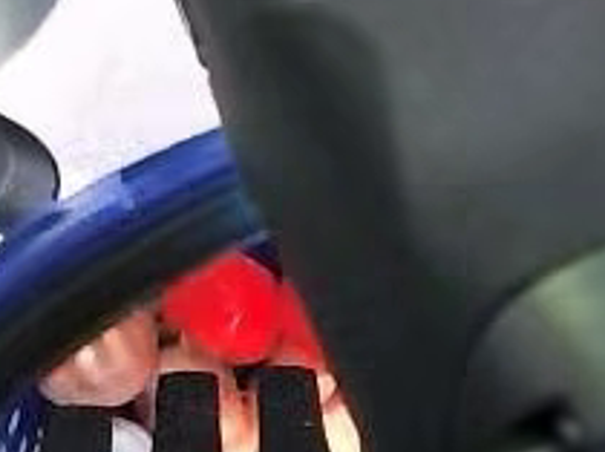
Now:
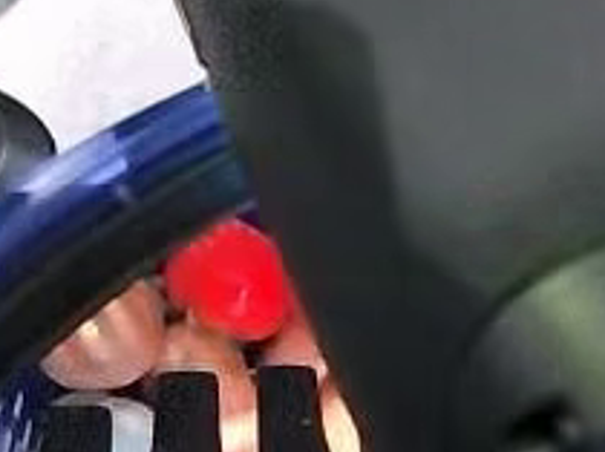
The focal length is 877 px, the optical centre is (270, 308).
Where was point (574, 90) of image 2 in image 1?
on the gripper
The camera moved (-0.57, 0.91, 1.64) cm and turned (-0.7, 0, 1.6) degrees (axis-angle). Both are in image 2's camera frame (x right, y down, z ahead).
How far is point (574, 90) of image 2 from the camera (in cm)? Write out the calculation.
Same point in image 1: it moves with the camera, so can't triangulate
Depth by eye ≈ 6.0 cm
